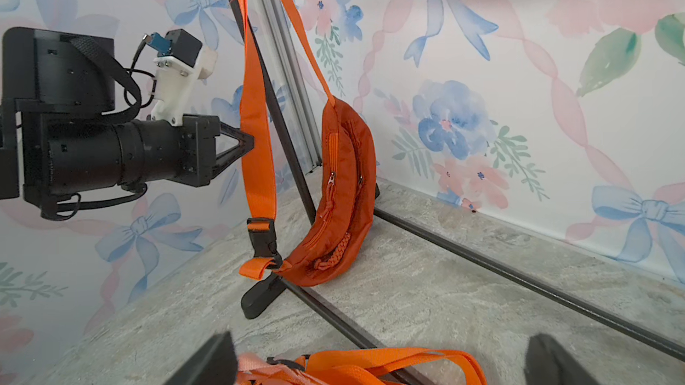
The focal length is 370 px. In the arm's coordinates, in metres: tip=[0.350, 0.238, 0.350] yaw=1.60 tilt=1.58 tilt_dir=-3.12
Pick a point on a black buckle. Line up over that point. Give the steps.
Black buckle: pixel (262, 237)
Where the gripper would land: below the image
Offset right in the image: about -0.197 m
Offset up in the image: about 0.310 m
Image right, in the arm's axes = (cos(yaw), sin(yaw)) = (cos(1.60), sin(1.60)) = (-0.029, 1.000)
Image up, in the arm's axes = (-sin(yaw), cos(yaw)) = (-1.000, -0.029)
Move = offset right * image right + offset up * image up = -0.197 * (-0.029, 1.000) + 0.310 * (-1.000, -0.029) = (-0.304, -0.206) m
Goal = tip + move = (0.350, 0.238) + (-0.304, -0.206) = (0.046, 0.032) m
Distance to move = sqrt((-0.304)^2 + (-0.206)^2) = 0.367 m
Lined up already (within 0.02 m)? 0.367 >= 0.02, so no
